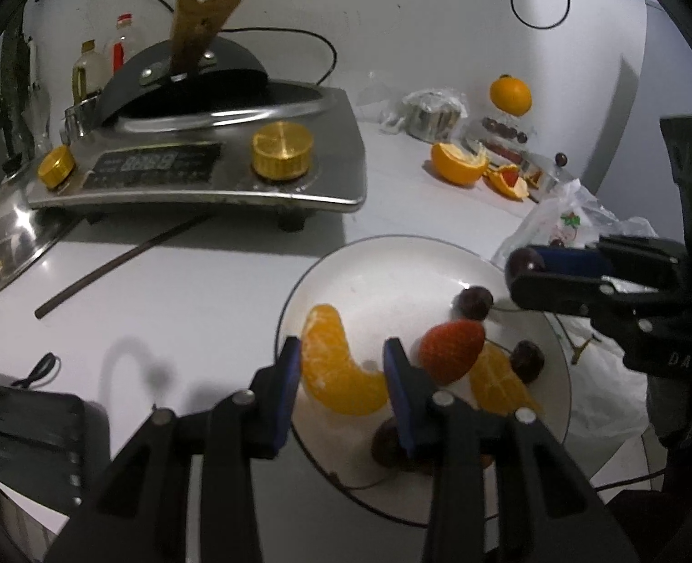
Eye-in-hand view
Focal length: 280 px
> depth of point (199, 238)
8.4 in.
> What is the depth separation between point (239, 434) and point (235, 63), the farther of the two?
7.8 in.
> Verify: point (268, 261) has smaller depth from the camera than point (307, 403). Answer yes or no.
No.
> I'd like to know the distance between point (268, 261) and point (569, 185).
13.4 in.
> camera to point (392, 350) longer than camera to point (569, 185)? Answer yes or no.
No.
